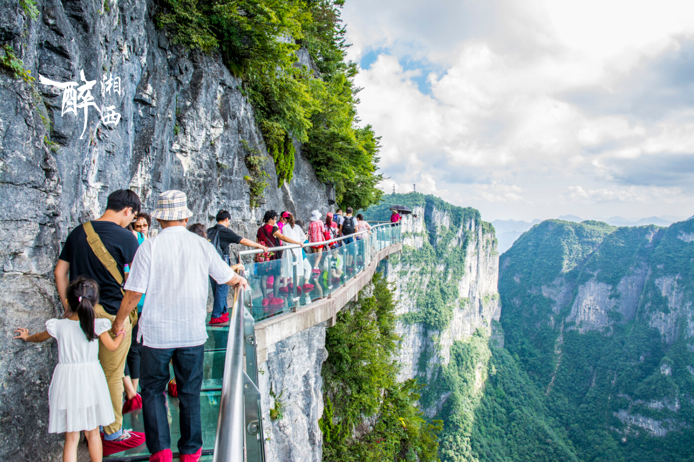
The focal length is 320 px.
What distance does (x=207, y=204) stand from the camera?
794 cm

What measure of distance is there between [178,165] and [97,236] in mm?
5304

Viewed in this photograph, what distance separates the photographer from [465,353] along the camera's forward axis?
2712 inches

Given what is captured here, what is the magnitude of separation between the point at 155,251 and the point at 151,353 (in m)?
0.70

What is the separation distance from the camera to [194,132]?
305 inches

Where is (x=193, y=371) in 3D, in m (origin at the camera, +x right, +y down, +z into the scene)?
(-1.10, 1.00, 2.28)

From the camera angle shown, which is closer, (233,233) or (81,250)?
(81,250)

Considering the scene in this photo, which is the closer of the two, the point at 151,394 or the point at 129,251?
the point at 151,394

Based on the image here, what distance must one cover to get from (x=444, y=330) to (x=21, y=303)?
68792mm

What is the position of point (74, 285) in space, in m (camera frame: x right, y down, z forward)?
(-1.96, 0.39, 2.30)

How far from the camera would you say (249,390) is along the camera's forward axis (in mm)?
1406

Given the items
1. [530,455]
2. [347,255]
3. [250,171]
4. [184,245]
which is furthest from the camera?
[530,455]

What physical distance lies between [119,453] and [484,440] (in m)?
58.5

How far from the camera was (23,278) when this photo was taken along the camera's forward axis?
2850 millimetres

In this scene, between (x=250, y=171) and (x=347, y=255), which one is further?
(x=250, y=171)

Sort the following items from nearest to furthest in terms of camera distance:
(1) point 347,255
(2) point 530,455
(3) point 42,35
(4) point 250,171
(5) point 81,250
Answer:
1. (5) point 81,250
2. (3) point 42,35
3. (1) point 347,255
4. (4) point 250,171
5. (2) point 530,455

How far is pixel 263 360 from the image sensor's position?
16.3 ft

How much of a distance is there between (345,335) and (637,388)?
83095 mm

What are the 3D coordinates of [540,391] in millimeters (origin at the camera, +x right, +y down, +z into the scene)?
(42934, 35548, 70562)

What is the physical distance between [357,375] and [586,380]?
8836cm

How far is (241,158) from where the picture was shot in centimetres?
938

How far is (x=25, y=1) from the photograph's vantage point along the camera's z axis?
3049 mm

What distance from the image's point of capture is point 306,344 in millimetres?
7500
